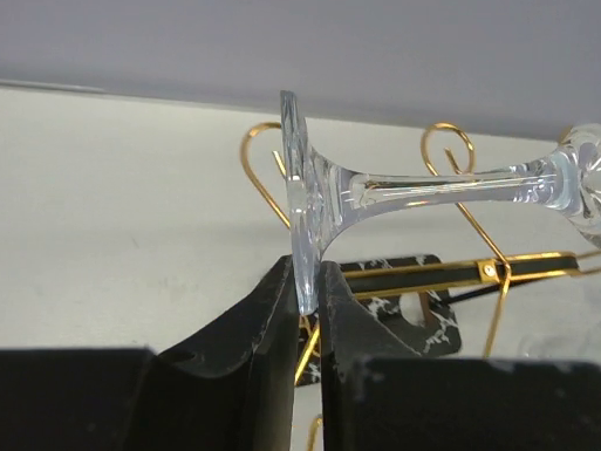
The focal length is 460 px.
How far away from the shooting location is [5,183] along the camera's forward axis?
0.52m

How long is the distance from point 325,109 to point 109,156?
1.015 ft

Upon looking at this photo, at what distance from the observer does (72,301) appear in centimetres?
50.4

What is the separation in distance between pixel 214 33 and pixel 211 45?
2.1 centimetres

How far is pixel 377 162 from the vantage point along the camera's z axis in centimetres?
69.5

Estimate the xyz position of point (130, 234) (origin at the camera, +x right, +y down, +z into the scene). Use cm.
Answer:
(-19.7, 1.1, 54.5)

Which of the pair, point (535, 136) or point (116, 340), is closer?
point (116, 340)

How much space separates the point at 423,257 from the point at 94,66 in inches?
19.24

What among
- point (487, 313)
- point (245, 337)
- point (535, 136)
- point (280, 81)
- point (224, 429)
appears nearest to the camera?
point (224, 429)

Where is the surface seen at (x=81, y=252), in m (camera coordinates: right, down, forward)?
(-0.243, 0.030, 0.522)

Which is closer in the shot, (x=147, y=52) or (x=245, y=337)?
(x=245, y=337)

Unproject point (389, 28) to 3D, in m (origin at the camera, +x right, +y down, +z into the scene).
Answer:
(0.106, -0.234, 0.537)

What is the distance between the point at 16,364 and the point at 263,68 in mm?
592

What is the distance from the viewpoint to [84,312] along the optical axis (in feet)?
1.65

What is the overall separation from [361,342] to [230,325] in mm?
27

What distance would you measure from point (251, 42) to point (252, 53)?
0.065ft

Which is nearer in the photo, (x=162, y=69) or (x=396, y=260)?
(x=162, y=69)

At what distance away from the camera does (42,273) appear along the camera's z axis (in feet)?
1.65

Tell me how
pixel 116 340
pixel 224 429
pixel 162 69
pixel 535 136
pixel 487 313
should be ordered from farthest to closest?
pixel 535 136, pixel 487 313, pixel 162 69, pixel 116 340, pixel 224 429

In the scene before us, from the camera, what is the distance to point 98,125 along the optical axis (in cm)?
57.7

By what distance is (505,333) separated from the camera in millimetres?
665

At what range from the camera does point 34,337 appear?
0.48m

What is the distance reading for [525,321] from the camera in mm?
684
